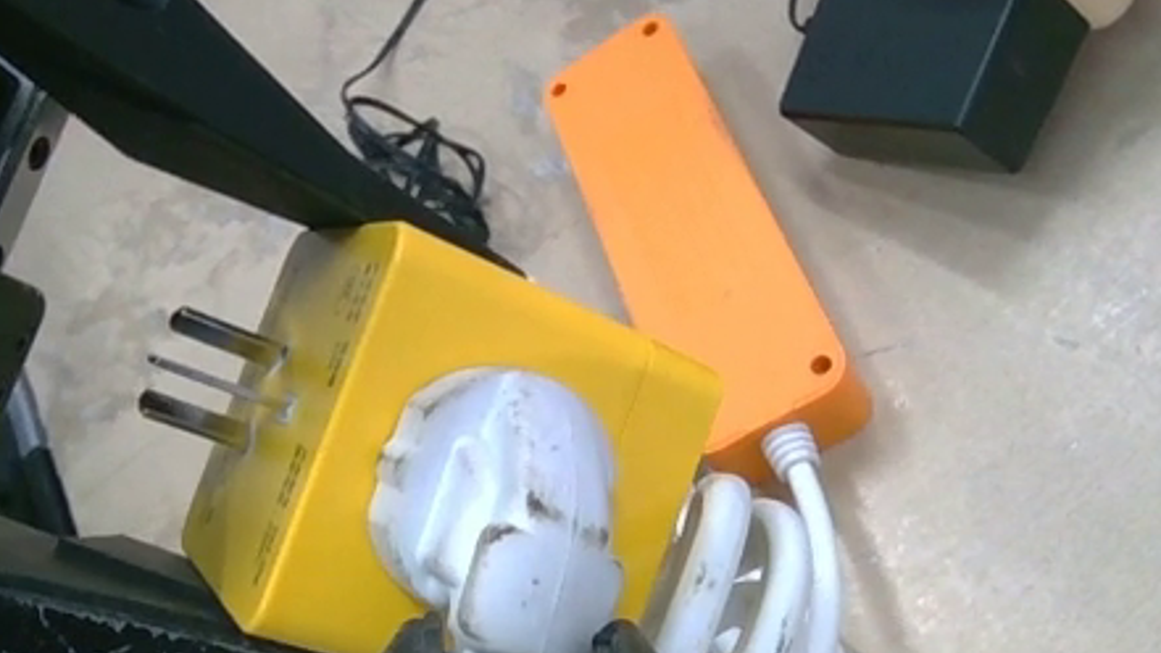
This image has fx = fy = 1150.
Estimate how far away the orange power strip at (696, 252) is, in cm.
34.2
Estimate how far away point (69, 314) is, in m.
0.55
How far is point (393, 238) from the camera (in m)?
0.15
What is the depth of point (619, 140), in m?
0.37
